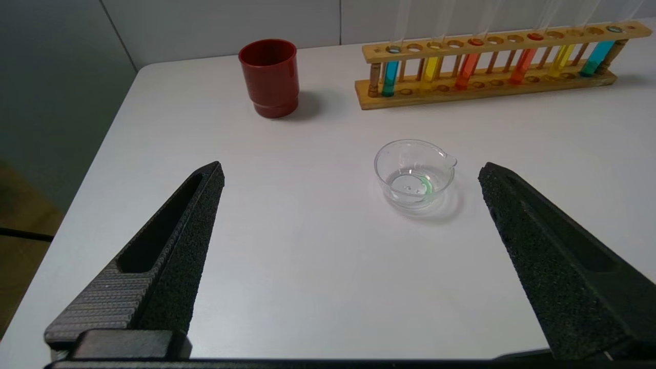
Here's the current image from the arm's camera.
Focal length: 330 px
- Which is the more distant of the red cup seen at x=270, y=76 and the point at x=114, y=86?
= point at x=114, y=86
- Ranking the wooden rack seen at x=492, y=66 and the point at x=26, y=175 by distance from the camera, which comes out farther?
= point at x=26, y=175
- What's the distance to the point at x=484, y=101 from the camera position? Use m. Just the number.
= 0.509
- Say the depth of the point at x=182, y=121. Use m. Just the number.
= 0.511
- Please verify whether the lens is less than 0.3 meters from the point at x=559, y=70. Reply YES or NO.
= NO.
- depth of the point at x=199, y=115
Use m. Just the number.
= 0.518
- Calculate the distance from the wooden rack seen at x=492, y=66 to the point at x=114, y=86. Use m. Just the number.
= 0.727
